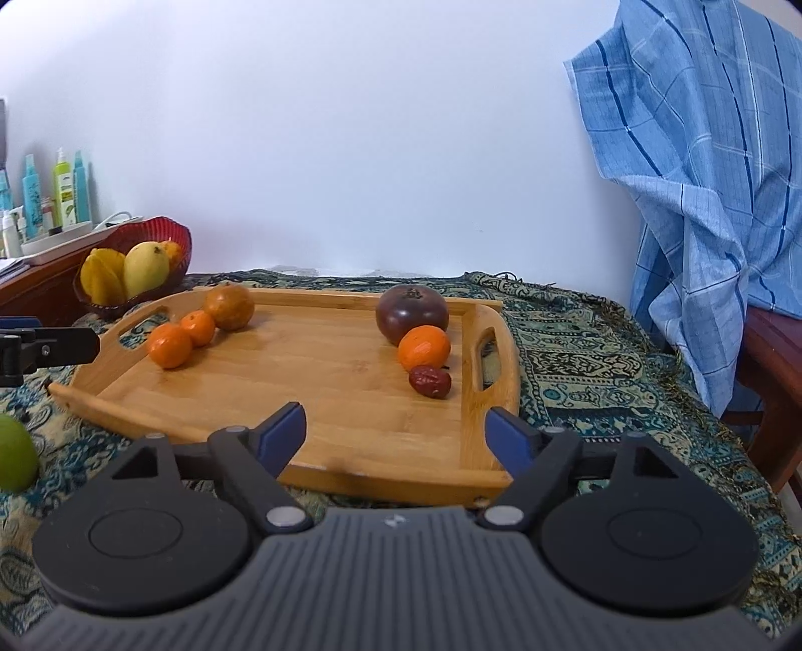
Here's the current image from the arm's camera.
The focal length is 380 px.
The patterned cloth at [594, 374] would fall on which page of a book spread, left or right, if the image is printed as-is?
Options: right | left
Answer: right
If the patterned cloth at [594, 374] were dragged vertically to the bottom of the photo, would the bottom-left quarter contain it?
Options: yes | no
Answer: no
